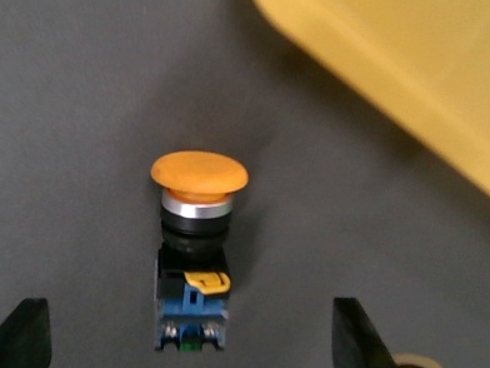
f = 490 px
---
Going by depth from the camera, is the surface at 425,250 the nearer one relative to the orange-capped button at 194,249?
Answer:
no
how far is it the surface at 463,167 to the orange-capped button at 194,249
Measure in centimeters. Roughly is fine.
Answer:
12
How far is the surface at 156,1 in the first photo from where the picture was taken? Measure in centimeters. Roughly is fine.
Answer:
19
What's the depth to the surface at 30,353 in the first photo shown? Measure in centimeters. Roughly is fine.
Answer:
14
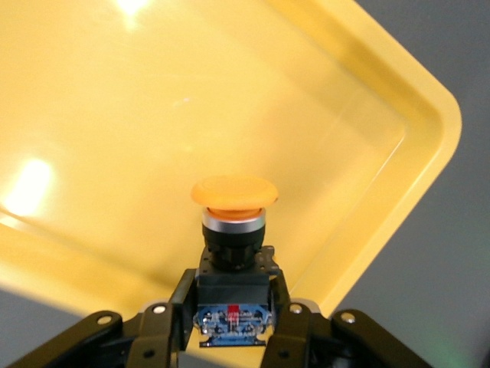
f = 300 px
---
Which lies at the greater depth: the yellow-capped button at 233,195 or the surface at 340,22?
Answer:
surface at 340,22
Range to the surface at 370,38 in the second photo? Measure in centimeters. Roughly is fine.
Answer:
18
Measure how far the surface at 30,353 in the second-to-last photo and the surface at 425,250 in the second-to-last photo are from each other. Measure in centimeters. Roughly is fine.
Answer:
19
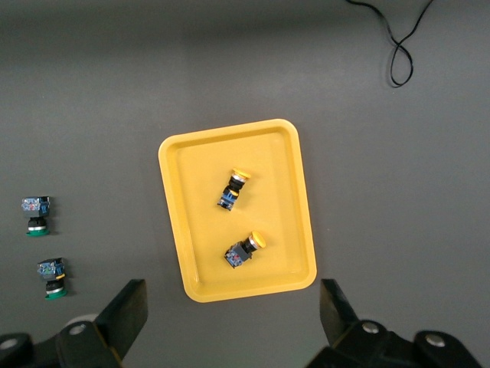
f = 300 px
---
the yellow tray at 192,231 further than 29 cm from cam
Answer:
yes
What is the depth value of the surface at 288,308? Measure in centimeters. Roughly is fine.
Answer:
62
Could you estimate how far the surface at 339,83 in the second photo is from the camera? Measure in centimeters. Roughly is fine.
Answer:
21
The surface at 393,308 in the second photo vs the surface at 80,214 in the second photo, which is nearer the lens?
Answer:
surface at 80,214 in the second photo
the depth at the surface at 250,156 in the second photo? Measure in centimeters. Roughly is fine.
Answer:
22
